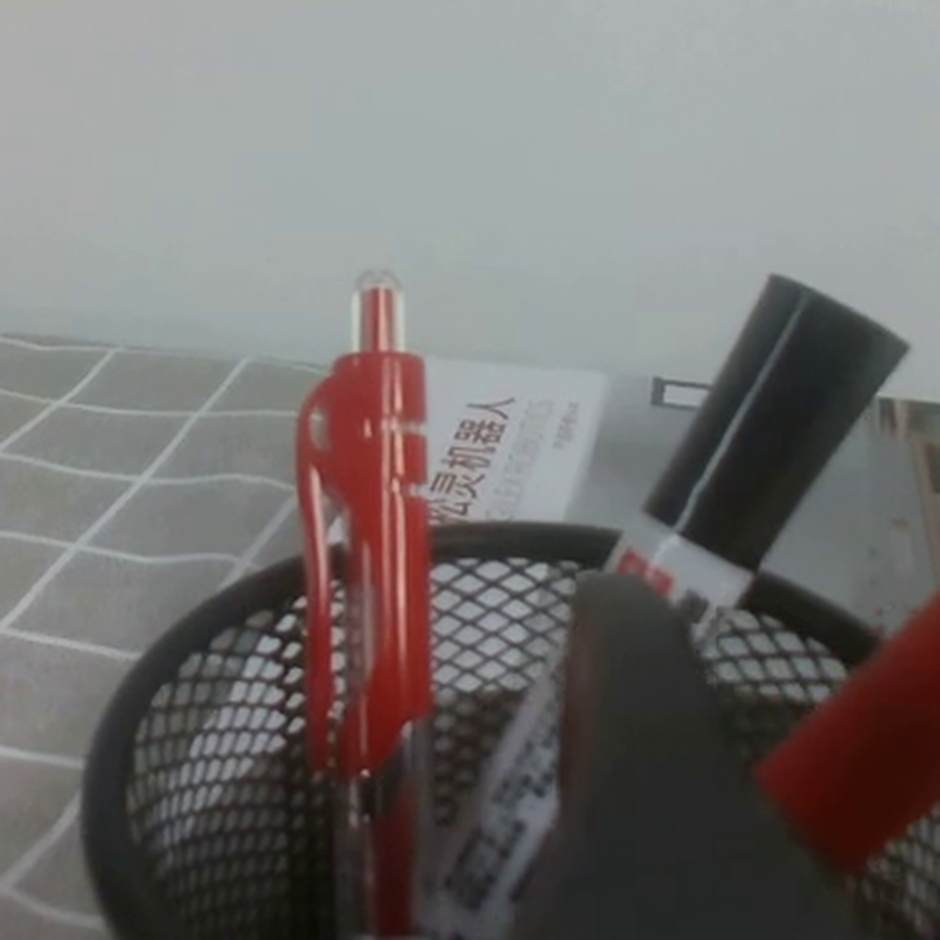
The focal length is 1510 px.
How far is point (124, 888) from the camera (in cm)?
14.2
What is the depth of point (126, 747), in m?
0.161
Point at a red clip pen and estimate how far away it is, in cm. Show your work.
Location: (360, 423)
Edges: (308, 638), (428, 634)
Size in pixels = sqrt((428 - 308)^2 + (638 - 634)^2) = 120 px
Physical size ≈ 1.5 cm
Depth = focal length * physical size / size in pixels = 1510 * 1.5 / 120 = 18.9 cm
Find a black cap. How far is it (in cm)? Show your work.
Location: (808, 365)
Edges: (709, 548), (843, 304)
Size in pixels = sqrt((843 - 709)^2 + (548 - 304)^2) = 278 px
Physical size ≈ 3.0 cm
Depth = focal length * physical size / size in pixels = 1510 * 3.0 / 278 = 16.3 cm
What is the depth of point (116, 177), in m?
0.505
